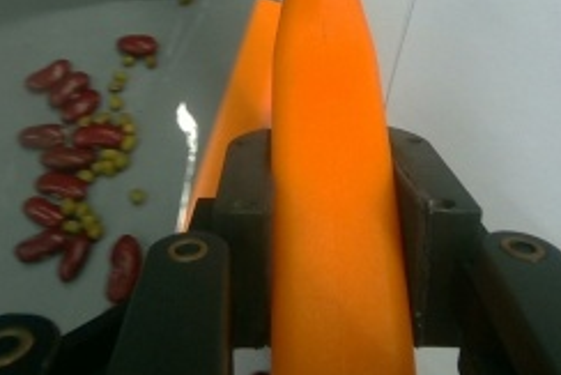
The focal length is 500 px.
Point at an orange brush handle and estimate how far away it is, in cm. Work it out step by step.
Pixel: (334, 97)
Edges: (272, 142), (389, 142)
Size in pixels = 389 − 272 = 117 px
Real size ≈ 2.2 cm
Depth = focal length × real size ÷ size in pixels = 500 × 2.2 ÷ 117 = 9.4 cm
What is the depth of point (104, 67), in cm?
18.4
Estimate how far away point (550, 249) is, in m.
0.071
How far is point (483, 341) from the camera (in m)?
0.070
